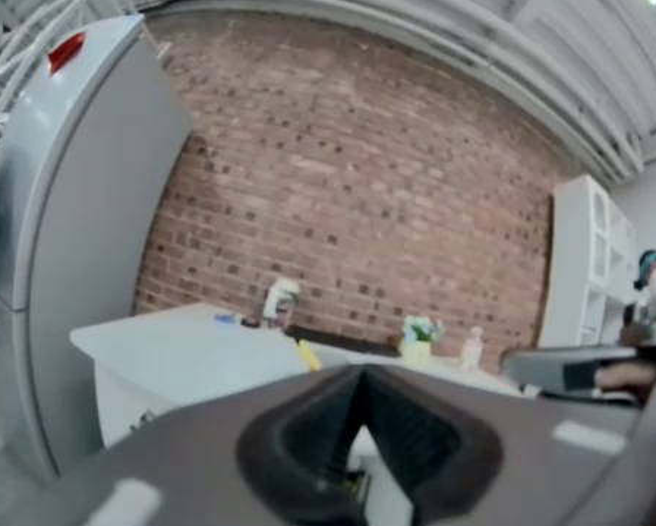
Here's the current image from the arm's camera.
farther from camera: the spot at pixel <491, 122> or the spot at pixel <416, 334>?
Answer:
The spot at pixel <491, 122>.
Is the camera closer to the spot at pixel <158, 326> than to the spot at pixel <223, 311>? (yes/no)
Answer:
Yes.
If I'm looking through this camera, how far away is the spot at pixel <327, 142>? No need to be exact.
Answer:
92 centimeters.
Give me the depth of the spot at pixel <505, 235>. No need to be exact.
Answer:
96 centimeters.
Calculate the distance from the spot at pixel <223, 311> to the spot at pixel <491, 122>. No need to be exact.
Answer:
177 centimeters.
